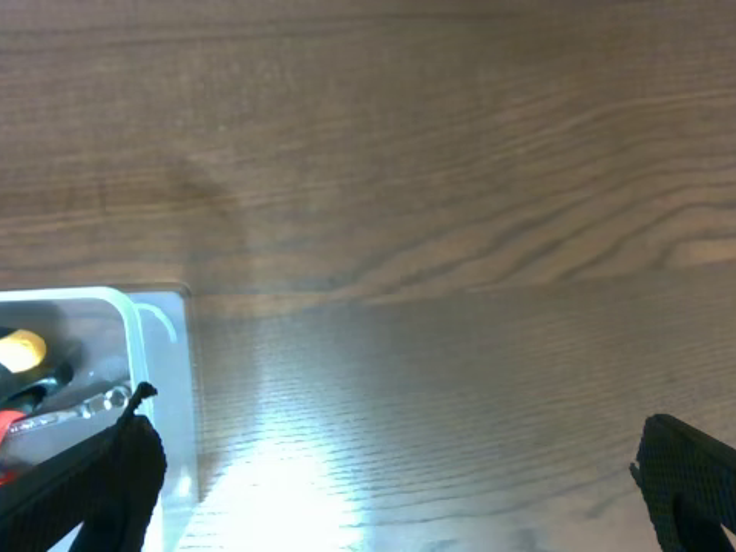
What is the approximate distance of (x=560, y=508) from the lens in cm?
36.0

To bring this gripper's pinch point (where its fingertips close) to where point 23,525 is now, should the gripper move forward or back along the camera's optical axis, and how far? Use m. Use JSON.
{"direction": "back", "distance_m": 0.030}

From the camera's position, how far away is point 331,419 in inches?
14.16

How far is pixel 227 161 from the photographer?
35.1cm

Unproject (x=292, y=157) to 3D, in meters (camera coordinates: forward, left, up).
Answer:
(0.350, 0.052, 0.083)

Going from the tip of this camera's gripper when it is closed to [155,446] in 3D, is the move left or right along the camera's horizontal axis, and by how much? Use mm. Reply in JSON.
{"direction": "left", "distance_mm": 46}

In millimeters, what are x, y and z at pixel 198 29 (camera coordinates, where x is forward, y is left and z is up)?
(346, 116, 169)

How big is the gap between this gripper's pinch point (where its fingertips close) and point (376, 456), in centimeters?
28.2

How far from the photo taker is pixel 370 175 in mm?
349

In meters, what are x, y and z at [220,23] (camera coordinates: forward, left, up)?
(0.346, 0.101, 0.174)

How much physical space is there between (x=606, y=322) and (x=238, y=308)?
0.264 metres

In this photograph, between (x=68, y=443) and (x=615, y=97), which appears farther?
(x=68, y=443)

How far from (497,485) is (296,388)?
0.163 metres

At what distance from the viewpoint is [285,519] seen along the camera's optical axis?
364 mm

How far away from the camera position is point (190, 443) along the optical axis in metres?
0.362

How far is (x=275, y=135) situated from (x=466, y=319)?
18.7cm

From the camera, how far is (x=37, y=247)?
1.171 ft

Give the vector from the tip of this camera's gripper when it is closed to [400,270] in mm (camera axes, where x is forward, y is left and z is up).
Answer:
(258, -19, 38)

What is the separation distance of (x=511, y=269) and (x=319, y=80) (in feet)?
0.619

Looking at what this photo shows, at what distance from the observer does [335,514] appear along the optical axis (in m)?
0.363

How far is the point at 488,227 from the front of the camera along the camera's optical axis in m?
0.349

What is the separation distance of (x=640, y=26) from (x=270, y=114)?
26.8cm

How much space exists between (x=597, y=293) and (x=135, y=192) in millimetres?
334
